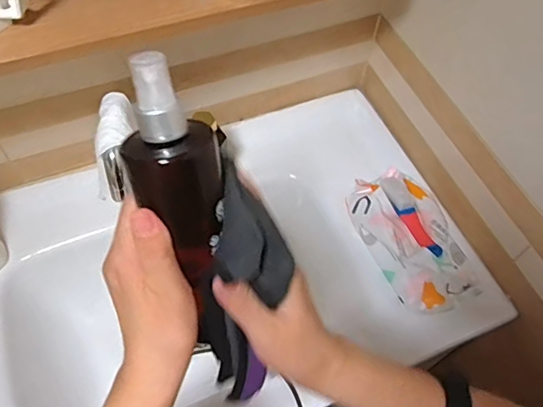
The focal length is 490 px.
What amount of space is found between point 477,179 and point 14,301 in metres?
0.662

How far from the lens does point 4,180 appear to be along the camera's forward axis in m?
0.735

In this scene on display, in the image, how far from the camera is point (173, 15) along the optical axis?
504 millimetres

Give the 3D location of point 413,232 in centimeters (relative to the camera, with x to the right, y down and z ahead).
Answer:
(20.7, 4.2, 72.0)

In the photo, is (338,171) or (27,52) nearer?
(27,52)

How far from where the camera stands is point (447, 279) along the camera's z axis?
26.57 inches

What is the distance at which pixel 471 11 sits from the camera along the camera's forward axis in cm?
58.6

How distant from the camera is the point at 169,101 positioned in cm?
28.1

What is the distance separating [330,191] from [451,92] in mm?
234

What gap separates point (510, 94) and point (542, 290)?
0.834 ft

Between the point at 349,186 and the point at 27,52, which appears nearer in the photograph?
the point at 27,52

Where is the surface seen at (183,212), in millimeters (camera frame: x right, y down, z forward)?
(-53, 5, 299)

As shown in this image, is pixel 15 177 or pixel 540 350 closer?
pixel 540 350

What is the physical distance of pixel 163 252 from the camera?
0.964 feet

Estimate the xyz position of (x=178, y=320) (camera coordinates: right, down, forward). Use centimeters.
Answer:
(-5.7, 7.2, 30.5)

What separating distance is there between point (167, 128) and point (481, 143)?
1.633 feet

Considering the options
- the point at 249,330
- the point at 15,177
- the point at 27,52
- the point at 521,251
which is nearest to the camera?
the point at 249,330

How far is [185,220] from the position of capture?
30.2 cm

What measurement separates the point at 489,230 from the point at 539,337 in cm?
15.6

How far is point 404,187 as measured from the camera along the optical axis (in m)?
0.755

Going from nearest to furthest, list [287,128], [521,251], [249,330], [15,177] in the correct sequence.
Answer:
[249,330] < [521,251] < [15,177] < [287,128]

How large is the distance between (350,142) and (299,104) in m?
0.116

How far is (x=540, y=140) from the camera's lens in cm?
55.7
